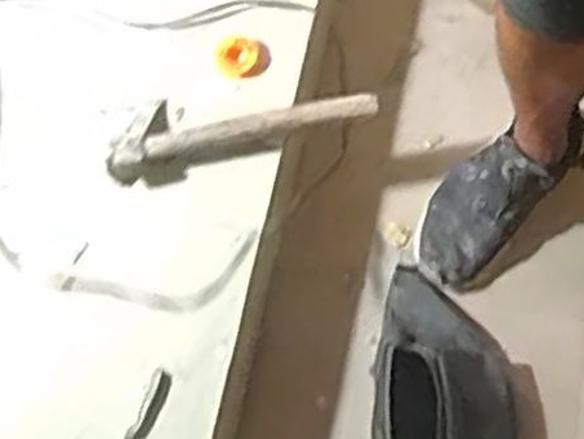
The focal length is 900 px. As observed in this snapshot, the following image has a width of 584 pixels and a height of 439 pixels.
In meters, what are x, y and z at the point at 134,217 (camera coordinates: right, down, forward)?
(-0.178, -0.003, 1.051)

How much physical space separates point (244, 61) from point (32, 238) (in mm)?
314

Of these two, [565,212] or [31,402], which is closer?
[31,402]

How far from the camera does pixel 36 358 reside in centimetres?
103.2

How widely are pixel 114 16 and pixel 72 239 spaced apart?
0.297 meters

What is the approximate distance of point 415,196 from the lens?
3.769 feet

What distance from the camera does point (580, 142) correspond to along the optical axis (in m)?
1.079

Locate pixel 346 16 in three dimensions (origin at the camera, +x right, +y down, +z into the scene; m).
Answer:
(0.073, -0.276, 1.201)

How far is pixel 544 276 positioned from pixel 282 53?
430 mm

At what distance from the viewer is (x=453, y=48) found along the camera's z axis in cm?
121.1

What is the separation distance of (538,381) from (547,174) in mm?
250

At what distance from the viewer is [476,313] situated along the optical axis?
3.614 feet

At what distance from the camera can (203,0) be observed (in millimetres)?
1146

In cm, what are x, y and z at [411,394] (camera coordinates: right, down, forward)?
(13.6, 19.7, 101.5)

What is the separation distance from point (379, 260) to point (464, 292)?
4.59 inches

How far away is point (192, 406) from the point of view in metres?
0.984

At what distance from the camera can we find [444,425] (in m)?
1.009

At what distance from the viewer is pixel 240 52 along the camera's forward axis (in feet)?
3.565

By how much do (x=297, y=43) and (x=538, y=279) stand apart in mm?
423
